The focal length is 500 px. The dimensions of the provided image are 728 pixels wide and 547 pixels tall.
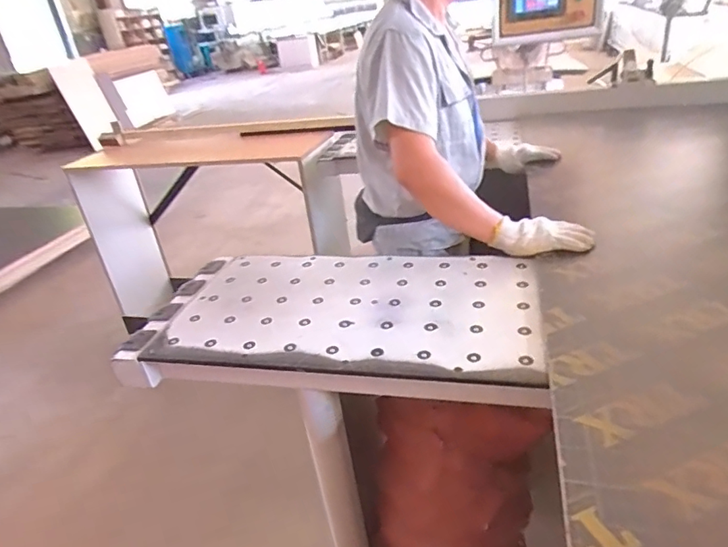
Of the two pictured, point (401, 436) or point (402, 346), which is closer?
point (402, 346)

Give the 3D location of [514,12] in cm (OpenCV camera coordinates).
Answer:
(62.1, -107.8, 208.4)

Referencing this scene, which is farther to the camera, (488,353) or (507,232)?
(507,232)

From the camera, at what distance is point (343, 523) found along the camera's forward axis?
50.02 inches

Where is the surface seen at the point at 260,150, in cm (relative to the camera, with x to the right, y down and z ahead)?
(-52.5, -62.6, 257.3)

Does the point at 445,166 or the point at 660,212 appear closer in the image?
the point at 445,166

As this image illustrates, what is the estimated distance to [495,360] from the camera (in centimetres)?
77.8

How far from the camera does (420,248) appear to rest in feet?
4.365

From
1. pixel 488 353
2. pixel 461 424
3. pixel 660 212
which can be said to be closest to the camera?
pixel 488 353

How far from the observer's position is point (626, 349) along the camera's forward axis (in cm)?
74.4

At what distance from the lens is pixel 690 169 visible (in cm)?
149.8

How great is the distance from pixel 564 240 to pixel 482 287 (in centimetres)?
20.2

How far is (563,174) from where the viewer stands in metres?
1.539

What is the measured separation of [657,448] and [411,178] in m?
0.703

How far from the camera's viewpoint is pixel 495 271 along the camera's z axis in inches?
40.44

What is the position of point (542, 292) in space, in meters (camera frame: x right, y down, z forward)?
(0.328, 0.035, 0.930)

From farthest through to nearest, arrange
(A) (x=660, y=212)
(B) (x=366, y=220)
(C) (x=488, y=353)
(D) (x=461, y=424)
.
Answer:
(B) (x=366, y=220)
(A) (x=660, y=212)
(D) (x=461, y=424)
(C) (x=488, y=353)

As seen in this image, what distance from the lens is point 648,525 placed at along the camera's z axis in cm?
50.5

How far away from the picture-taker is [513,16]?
2.092 meters

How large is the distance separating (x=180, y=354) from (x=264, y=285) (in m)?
0.252

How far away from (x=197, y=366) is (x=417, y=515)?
1.850ft

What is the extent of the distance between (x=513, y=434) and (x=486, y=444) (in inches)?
2.23

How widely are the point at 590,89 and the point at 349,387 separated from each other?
69.87 inches
